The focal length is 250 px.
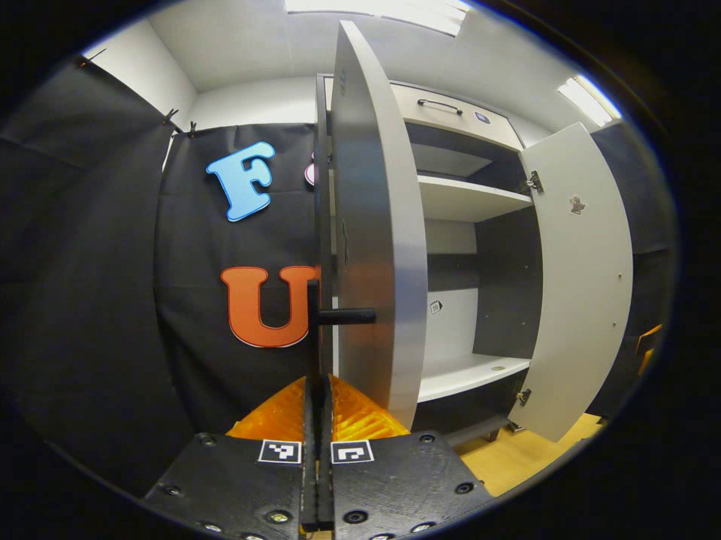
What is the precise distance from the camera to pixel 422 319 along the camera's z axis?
0.327ft

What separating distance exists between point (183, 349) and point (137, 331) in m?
0.20

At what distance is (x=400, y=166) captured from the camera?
0.335 feet

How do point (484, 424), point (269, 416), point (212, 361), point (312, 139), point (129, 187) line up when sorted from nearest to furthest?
point (269, 416)
point (129, 187)
point (484, 424)
point (212, 361)
point (312, 139)

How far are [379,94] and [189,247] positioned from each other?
2.515 ft

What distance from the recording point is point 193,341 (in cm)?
60.4

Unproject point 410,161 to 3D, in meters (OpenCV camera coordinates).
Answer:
(0.026, -0.058, 0.103)

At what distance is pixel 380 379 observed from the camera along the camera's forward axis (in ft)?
0.36

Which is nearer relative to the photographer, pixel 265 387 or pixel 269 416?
pixel 269 416

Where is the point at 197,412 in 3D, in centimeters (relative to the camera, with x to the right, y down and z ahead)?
(-56.4, 60.2, 57.5)

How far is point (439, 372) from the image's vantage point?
0.54 meters

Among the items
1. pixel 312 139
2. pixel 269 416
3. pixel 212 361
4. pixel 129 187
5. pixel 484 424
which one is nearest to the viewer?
pixel 269 416

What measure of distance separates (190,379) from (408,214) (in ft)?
2.89

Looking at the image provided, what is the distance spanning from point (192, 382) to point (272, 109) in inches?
55.13

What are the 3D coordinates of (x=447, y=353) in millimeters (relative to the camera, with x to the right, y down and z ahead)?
(282, 294, 685)

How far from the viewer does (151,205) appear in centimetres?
50.3

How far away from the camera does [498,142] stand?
426mm

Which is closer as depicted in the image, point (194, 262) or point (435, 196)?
point (435, 196)

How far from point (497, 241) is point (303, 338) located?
0.68 metres

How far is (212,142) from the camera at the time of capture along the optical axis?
26.73 inches

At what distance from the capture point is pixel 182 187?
626 mm

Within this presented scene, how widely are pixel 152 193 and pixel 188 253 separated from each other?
0.26 metres

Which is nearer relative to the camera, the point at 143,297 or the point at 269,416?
the point at 269,416
